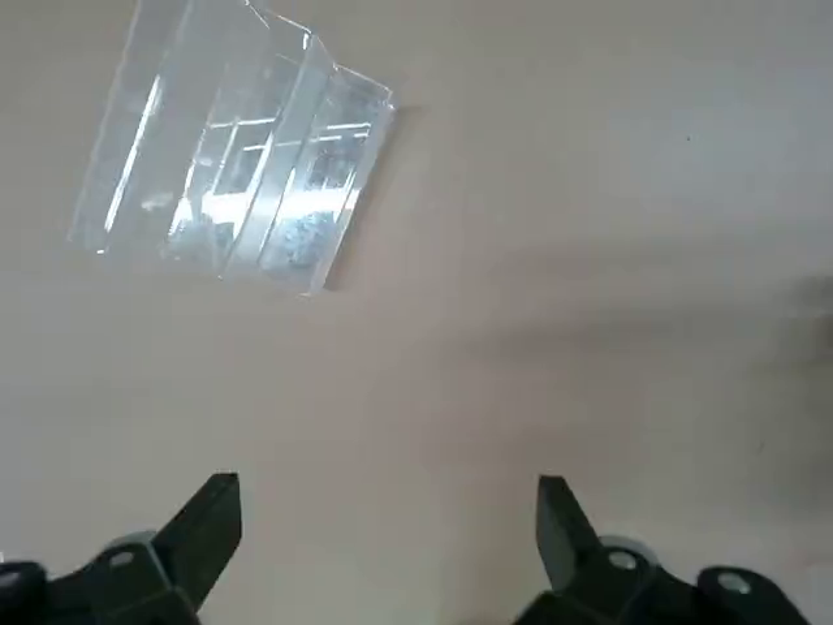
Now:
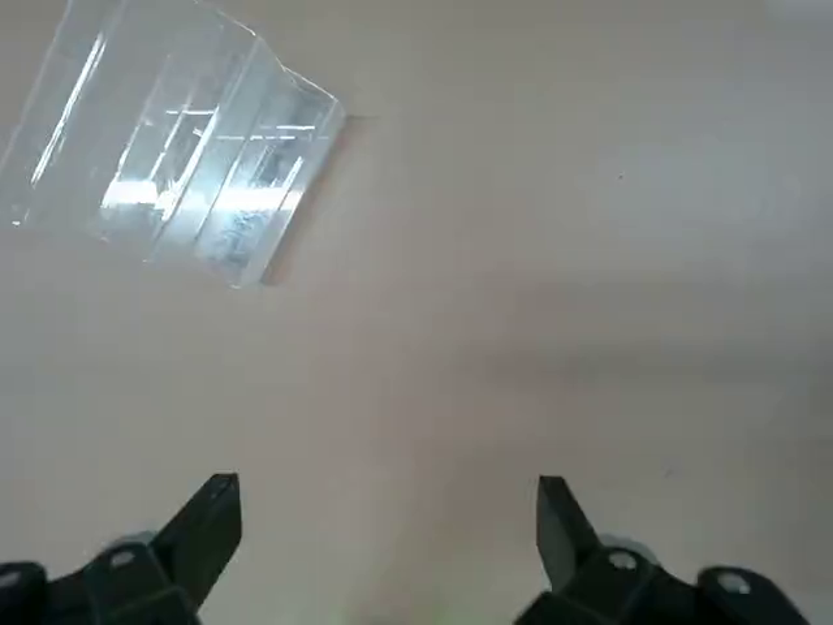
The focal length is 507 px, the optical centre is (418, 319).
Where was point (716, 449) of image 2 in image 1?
[820, 416]
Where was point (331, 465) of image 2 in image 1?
[416, 465]
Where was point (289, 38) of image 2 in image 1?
[336, 35]
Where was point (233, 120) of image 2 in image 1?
[291, 125]
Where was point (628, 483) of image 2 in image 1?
[725, 459]
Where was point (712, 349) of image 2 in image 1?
[808, 310]
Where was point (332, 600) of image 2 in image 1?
[428, 600]
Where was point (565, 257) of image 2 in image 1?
[641, 229]
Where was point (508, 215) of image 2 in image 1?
[577, 192]
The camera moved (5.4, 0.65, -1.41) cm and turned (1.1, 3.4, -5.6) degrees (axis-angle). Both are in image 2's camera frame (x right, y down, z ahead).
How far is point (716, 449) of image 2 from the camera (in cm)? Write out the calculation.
Match in image 1: (820, 416)
Lens distortion: small
Without the rotation = (820, 416) rotated by (-1.1, -3.4, 5.6) degrees = (764, 458)
Parallax in x = 764 - 716 = 48 px
Pixels from centre = 764 - 418 = 346 px
Depth = (focal length × move right - pixels from centre × move ahead) / parallax = (507 × 5.4 - 346 × (-1.41)) / 48 = (2737.8 - (-487.86)) / 48 = 3225.66 / 48 = 67.2 cm
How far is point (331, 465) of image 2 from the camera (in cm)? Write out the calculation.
Match in image 1: (416, 465)
Lens distortion: small
Without the rotation = (416, 465) rotated by (-1.1, -3.4, 5.6) degrees = (371, 474)
Parallax in x = 371 - 331 = 40 px
Pixels from centre = 371 - 418 = -47 px
Depth = (focal length × move right - pixels from centre × move ahead) / parallax = (507 × 5.4 - (-47) × (-1.41)) / 40 = (2737.8 - 66.27) / 40 = 2671.53 / 40 = 66.8 cm
